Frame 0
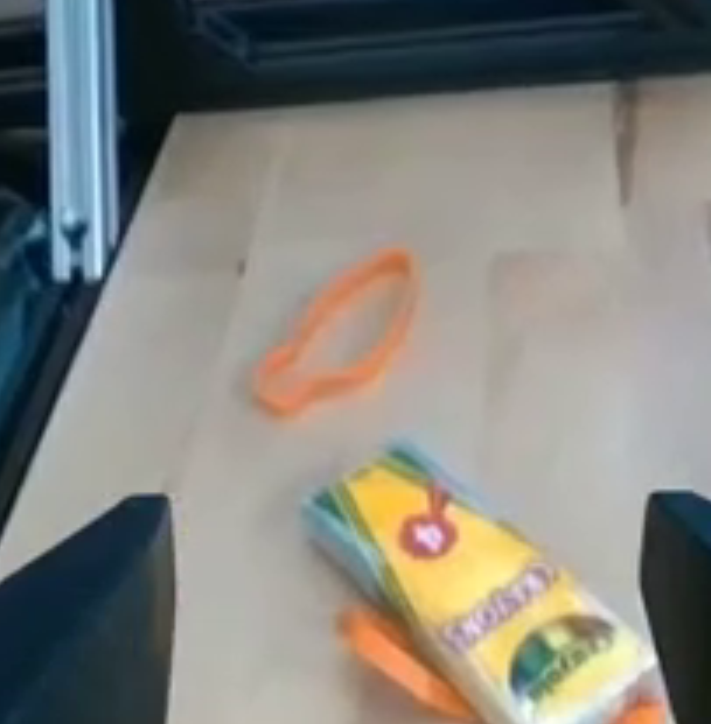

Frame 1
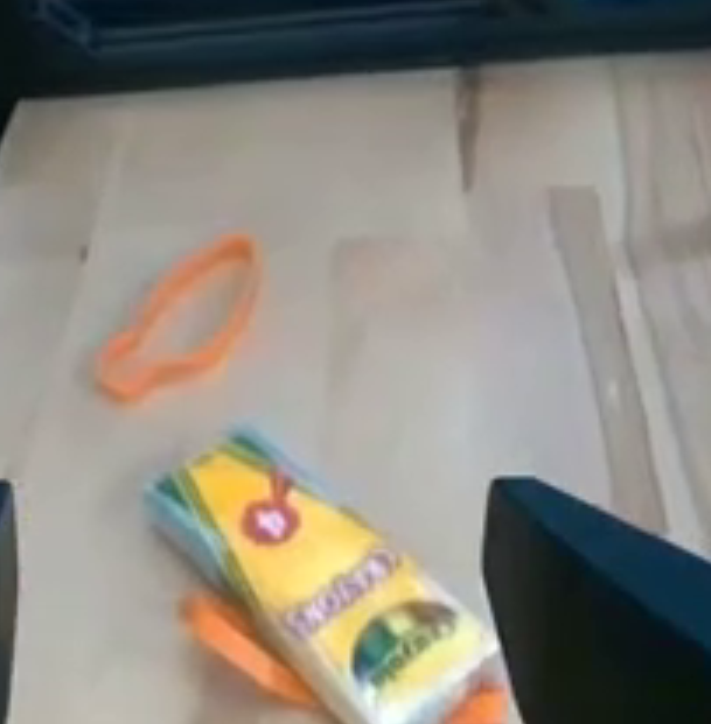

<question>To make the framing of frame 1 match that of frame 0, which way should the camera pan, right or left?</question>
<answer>left</answer>
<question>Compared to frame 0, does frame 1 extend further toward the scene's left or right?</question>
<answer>right</answer>
